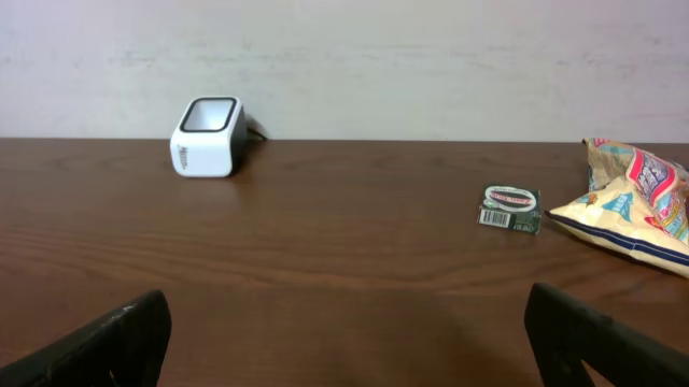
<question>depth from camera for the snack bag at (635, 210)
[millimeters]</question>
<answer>About 351 millimeters.</answer>
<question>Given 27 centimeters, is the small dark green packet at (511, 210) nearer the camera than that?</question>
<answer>No.</answer>
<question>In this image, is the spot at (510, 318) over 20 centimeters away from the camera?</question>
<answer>Yes.</answer>
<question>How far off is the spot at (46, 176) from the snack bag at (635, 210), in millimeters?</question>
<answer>About 782 millimeters.</answer>
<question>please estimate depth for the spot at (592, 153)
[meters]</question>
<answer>About 0.468 meters.</answer>
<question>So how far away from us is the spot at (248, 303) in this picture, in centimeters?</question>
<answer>About 30.9 centimeters.</answer>
